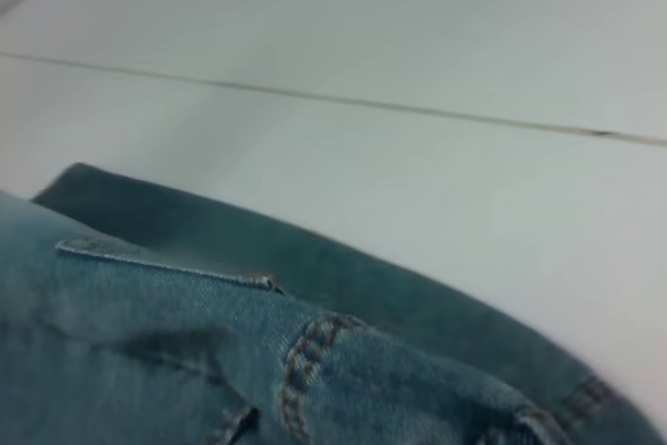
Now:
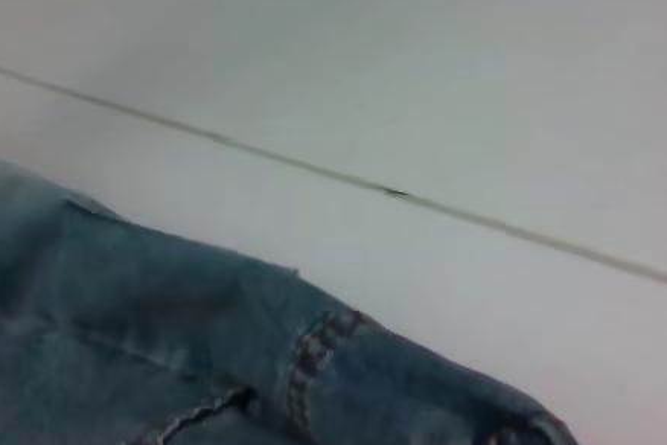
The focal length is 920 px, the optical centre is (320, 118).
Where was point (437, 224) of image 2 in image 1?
[653, 151]
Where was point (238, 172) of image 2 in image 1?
[462, 135]
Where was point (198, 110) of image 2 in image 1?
[417, 89]
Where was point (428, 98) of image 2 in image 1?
[628, 41]
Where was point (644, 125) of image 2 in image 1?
out of view
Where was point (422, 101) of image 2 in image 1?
[623, 45]
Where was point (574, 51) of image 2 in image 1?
out of view
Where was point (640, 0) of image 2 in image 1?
out of view
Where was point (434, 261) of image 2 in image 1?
[655, 182]
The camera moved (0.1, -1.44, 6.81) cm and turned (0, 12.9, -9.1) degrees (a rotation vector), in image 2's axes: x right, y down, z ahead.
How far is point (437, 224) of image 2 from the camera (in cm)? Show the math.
Match in image 1: (653, 151)
Lens distortion: small
Without the rotation = (653, 151) rotated by (0, -12.9, 9.1) degrees = (425, 183)
Parallax in y = 183 − 224 = -41 px
Pixels from centre = 183 − 118 = 65 px
Depth = (focal length × move down − pixels from centre × move ahead) / parallax = (920 × (-1.44) − 65 × 6.81) / (-41) = (-1324.8 − 442.65) / (-41) = -1767.45 / (-41) = 43.1 cm
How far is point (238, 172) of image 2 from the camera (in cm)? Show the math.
Match in image 1: (462, 135)
Lens distortion: small
Without the rotation = (462, 135) rotated by (0, -12.9, 9.1) degrees = (250, 141)
Parallax in y = 141 − 172 = -31 px
Pixels from centre = 141 − 118 = 23 px
Depth = (focal length × move down − pixels from centre × move ahead) / parallax = (920 × (-1.44) − 23 × 6.81) / (-31) = (-1324.8 − 156.63) / (-31) = -1481.43 / (-31) = 47.8 cm
